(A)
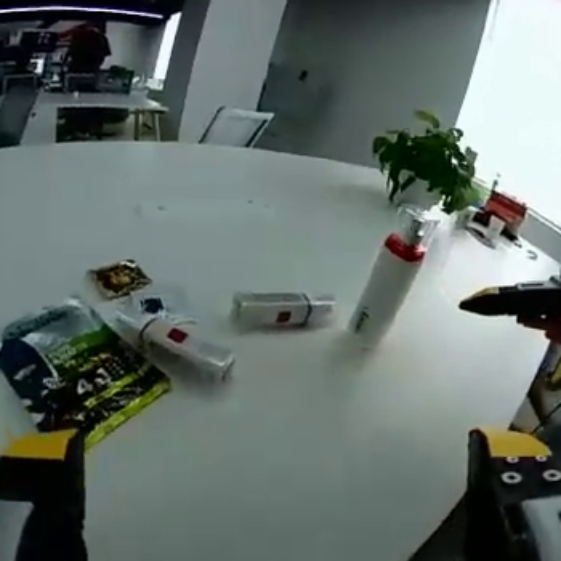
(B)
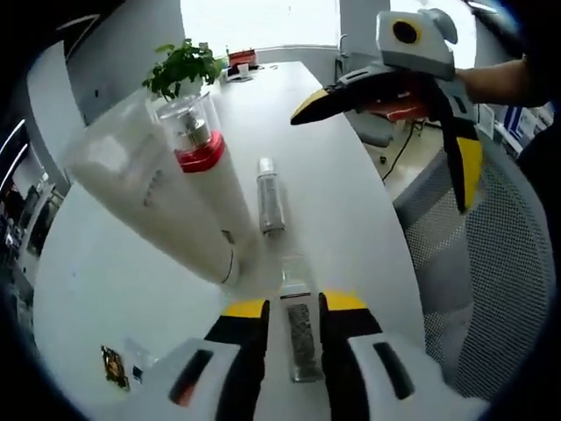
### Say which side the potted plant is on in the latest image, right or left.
left

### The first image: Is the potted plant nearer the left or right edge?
right

